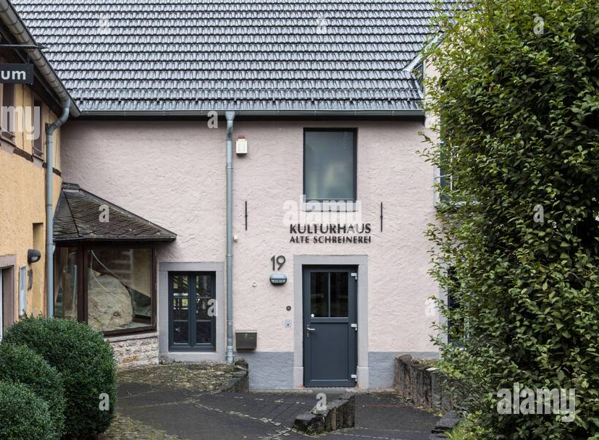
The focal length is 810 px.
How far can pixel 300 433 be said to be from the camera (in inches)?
436

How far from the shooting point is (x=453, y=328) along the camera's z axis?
8206mm

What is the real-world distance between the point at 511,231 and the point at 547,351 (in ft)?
3.80

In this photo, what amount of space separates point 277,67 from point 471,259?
993 centimetres

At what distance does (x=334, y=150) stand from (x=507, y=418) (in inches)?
379

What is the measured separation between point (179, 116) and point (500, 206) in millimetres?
9658

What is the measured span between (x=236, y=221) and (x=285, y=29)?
4.58 meters

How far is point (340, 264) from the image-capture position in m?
16.2

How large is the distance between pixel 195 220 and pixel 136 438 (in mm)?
6993

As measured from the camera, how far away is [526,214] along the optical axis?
277 inches

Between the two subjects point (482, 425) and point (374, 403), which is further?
point (374, 403)

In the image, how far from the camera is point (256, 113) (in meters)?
15.8

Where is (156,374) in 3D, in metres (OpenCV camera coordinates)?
(-2.56, 2.76, 14.45)

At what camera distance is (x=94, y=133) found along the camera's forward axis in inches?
631

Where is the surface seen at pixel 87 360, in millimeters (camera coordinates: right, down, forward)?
(-2408, 1593, 9217)

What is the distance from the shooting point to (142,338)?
50.4ft

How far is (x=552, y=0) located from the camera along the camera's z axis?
7.10 metres

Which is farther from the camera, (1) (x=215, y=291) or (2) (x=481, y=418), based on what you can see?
(1) (x=215, y=291)

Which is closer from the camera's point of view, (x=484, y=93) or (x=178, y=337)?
(x=484, y=93)

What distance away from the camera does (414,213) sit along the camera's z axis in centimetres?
1621

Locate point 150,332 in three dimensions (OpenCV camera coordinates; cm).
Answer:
(-287, 217, 1561)
